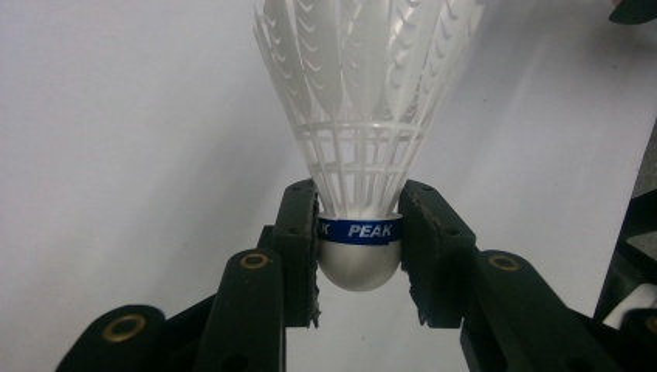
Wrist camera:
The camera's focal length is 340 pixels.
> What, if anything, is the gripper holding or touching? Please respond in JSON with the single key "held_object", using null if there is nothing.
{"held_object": "white shuttlecock"}
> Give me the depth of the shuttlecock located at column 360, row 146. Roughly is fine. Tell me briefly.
Maybe 0.08 m.
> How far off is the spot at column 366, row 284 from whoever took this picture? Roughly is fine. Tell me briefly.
It's roughly 0.09 m from the lens.
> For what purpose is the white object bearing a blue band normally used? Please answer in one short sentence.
It is struck back and forth over a net with rackets in the game of badminton.
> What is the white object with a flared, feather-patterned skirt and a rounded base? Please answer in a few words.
A badminton shuttlecock
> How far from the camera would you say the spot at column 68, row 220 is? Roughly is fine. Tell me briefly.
It's about 0.22 m away.
